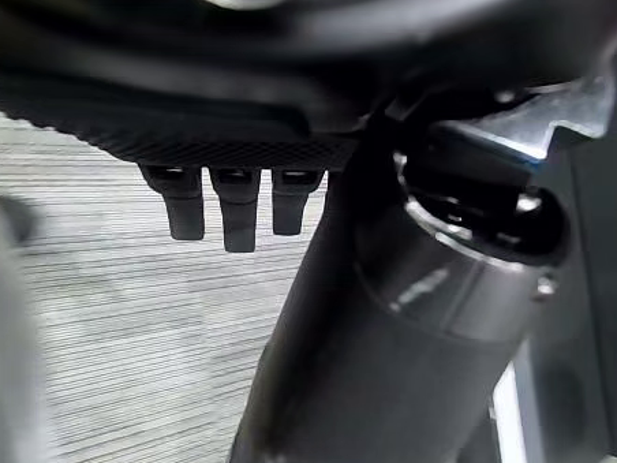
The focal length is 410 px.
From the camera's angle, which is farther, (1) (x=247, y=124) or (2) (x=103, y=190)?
(2) (x=103, y=190)

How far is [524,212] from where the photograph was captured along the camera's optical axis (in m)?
0.075

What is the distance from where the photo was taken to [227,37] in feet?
0.170

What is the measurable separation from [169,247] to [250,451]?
555mm

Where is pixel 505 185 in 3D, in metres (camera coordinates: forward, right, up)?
(0.073, 0.033, 0.008)

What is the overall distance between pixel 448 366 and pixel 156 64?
0.067 m

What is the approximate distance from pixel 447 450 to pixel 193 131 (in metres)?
0.078

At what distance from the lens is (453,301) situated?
6.9cm

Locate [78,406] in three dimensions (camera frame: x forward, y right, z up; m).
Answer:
(0.530, -0.307, -0.233)

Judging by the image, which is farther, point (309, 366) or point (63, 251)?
point (63, 251)

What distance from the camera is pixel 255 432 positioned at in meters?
0.096

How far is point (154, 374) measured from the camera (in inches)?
23.15

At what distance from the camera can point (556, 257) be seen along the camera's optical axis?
0.070m

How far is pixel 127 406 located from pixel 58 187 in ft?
1.036

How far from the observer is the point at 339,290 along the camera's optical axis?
7.7 cm

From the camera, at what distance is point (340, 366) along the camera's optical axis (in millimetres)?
79

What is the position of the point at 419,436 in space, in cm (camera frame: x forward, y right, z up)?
(8.0, 2.1, -4.0)

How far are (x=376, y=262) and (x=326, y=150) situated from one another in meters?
0.025

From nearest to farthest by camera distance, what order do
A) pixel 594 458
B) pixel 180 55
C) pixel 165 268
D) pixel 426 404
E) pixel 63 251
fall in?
pixel 180 55 < pixel 426 404 < pixel 63 251 < pixel 165 268 < pixel 594 458

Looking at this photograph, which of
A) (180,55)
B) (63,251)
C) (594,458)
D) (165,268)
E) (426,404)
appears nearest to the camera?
(180,55)

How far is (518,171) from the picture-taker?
0.071 meters

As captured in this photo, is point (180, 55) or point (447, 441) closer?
point (180, 55)
